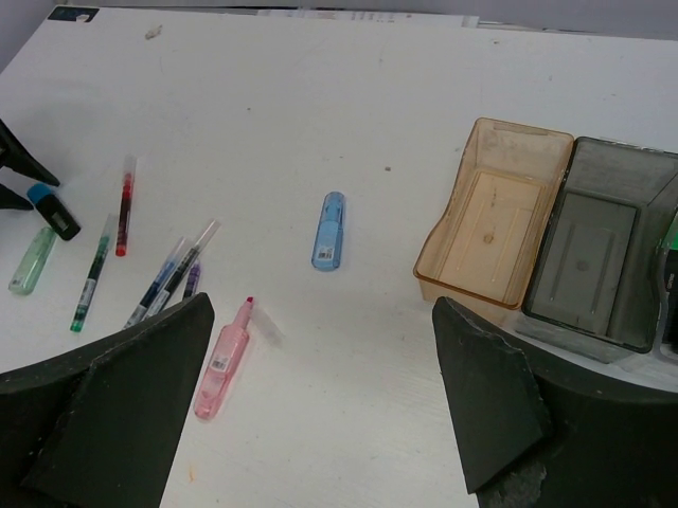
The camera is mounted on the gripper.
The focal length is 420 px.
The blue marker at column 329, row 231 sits 0.41 m from the camera.
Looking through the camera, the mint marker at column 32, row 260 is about 0.49 m away.
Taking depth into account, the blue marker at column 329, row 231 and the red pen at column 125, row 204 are 0.27 m apart.
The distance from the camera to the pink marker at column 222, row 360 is 0.38 m.
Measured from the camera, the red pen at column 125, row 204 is 0.50 m away.
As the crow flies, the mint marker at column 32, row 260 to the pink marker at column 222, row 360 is 0.29 m.
